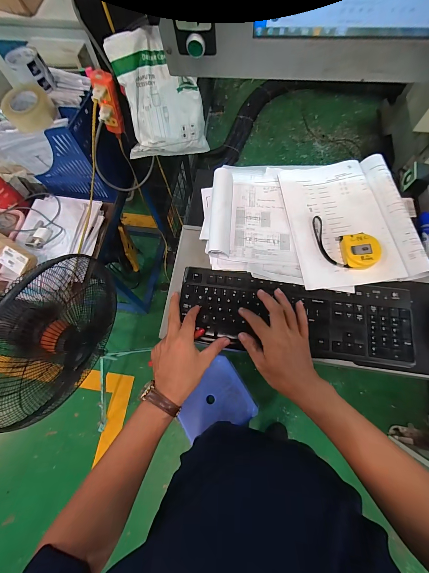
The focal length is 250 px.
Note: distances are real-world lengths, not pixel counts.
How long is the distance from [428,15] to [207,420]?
106.3 cm

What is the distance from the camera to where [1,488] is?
4.750ft

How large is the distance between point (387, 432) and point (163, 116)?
1.769 m

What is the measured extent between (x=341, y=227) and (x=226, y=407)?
0.718 meters

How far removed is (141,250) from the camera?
1801mm

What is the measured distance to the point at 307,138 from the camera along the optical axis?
233.5 centimetres

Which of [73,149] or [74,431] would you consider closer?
[73,149]

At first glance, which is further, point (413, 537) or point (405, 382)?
point (405, 382)

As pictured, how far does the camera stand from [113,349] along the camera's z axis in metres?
1.705

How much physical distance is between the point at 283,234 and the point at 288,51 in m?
0.302

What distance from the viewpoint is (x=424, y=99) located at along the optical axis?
50.92 inches

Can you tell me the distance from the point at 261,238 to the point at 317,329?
0.716 ft

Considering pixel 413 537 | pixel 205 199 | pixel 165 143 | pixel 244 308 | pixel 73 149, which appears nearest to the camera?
pixel 413 537

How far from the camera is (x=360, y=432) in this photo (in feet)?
1.093

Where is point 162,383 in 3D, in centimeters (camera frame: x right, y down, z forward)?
(-8.3, 15.7, 40.9)

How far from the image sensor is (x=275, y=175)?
0.620 m

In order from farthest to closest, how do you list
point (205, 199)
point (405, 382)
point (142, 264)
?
point (142, 264) > point (405, 382) > point (205, 199)

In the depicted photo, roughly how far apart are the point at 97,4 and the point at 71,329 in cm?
76.5

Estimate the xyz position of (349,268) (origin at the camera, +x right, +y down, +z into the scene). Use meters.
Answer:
(0.269, -0.036, 0.505)

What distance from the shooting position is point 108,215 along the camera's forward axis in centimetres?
101.5

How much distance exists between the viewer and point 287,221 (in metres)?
0.563

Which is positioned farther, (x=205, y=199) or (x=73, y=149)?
(x=73, y=149)

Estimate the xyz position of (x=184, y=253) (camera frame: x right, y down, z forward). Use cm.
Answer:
(-6.7, -7.3, 56.3)
